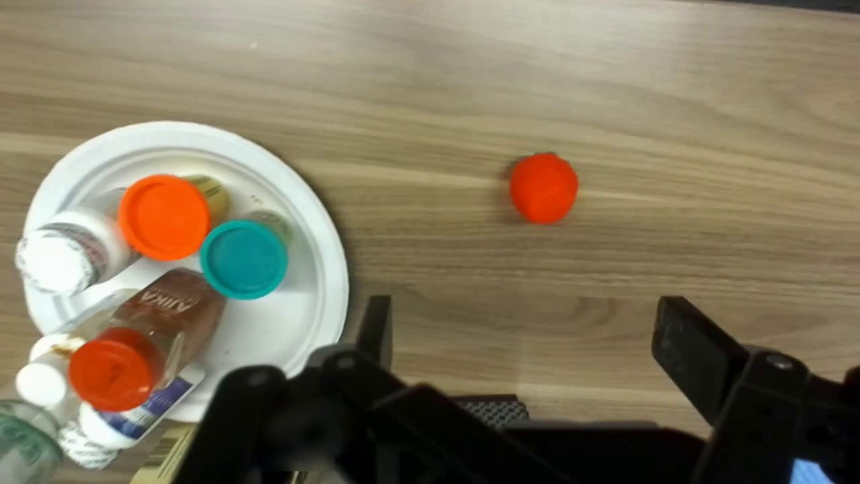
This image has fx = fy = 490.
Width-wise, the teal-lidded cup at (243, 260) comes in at 2.0 inches.
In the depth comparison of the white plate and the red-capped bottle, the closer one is the red-capped bottle.
